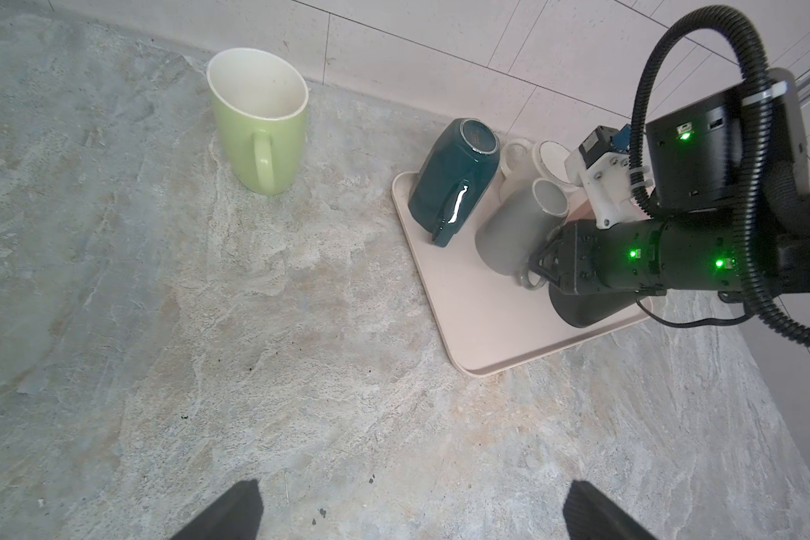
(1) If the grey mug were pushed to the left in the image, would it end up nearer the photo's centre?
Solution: yes
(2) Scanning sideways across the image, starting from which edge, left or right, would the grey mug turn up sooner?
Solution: right
